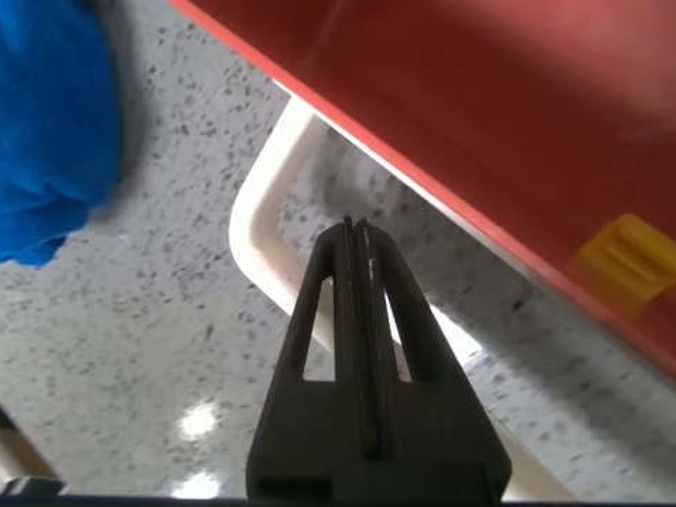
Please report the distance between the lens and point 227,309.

17.8 centimeters

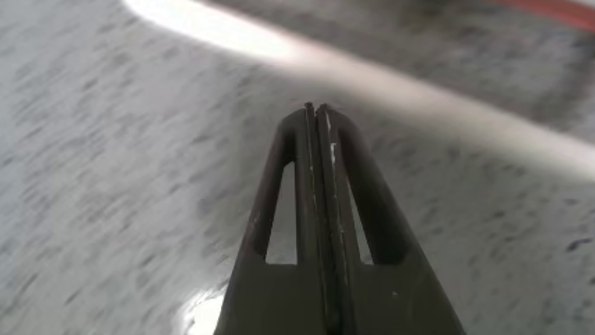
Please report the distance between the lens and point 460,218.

15.6 centimeters

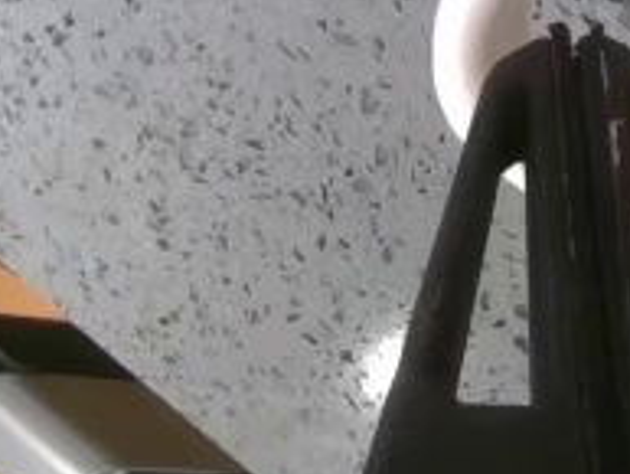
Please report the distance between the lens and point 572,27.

15.6 centimeters

